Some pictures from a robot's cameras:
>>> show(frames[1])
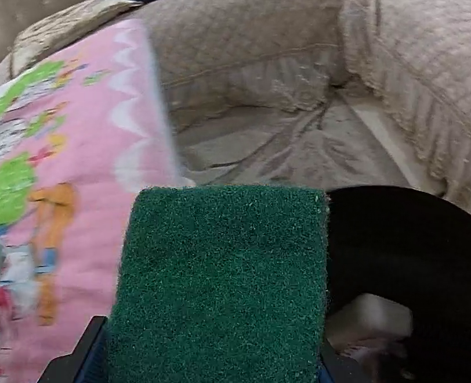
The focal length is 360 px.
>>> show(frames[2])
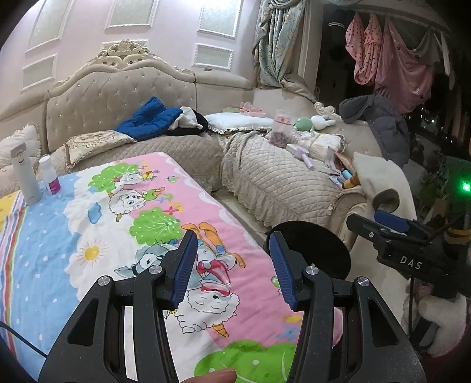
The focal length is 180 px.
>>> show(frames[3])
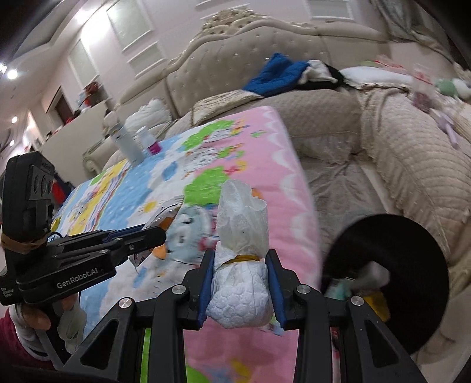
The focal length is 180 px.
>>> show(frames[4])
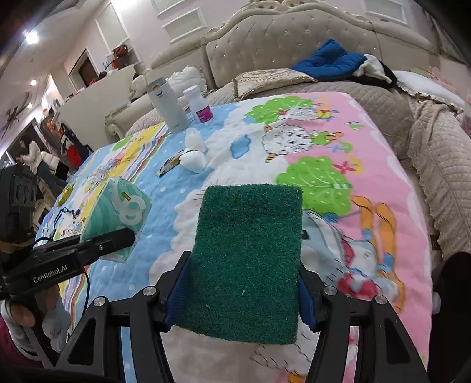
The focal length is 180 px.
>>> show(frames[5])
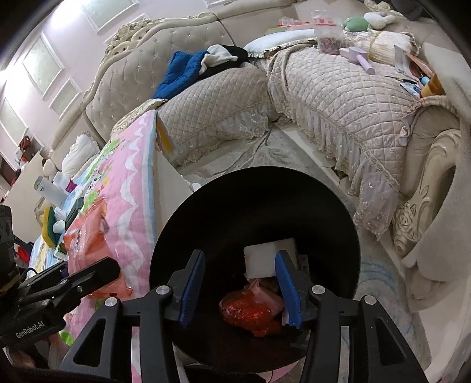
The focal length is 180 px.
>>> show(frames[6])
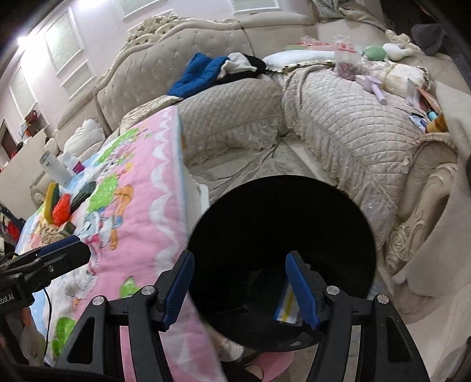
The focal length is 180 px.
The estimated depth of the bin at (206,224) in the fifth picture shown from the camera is 235 mm.
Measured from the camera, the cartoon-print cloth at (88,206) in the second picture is 298 mm away.
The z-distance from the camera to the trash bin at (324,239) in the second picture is 406 mm.
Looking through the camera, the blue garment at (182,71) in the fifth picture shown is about 993 mm away.
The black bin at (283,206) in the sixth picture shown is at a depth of 240 mm.
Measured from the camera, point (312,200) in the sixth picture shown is 218 mm away.
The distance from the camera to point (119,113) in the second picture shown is 1177 mm.
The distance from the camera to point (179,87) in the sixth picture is 1055 mm.
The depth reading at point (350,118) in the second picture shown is 1118 mm.
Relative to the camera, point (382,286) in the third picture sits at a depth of 238 mm.
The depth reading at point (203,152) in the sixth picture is 1088 mm.
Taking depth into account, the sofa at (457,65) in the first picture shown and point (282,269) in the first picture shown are 672 mm apart.
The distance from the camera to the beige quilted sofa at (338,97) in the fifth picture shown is 422 mm.
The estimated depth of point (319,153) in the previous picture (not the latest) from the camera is 791 mm.
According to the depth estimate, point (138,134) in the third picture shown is 483 mm from the camera.
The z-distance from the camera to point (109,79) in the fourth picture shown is 1207 mm.
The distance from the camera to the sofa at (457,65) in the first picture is 560 mm.
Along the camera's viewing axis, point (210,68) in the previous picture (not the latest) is 887 mm out.
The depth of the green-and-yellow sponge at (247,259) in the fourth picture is 97 mm.
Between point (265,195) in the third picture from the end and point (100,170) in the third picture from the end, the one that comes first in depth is point (265,195) in the third picture from the end.
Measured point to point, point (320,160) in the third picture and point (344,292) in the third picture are 956 mm apart.
